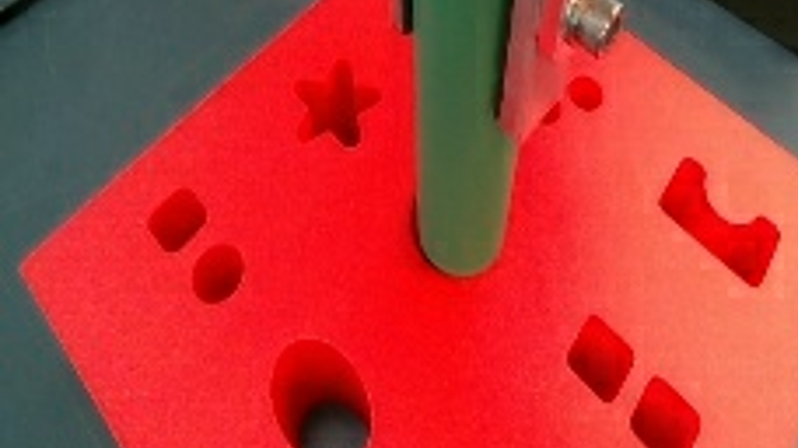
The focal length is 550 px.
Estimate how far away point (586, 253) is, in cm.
20.2
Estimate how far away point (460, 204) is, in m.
0.17
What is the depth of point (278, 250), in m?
0.20
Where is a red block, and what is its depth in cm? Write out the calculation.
Position in the image: (617, 411)
Endpoints: (89, 207), (796, 442)
Size in the image = sqrt((796 - 89)^2 + (442 - 207)^2) = 745 px
Actual size ≈ 25.4 cm
Distance = focal length * actual size / size in the image = 550 * 25.4 / 745 = 18.8 cm
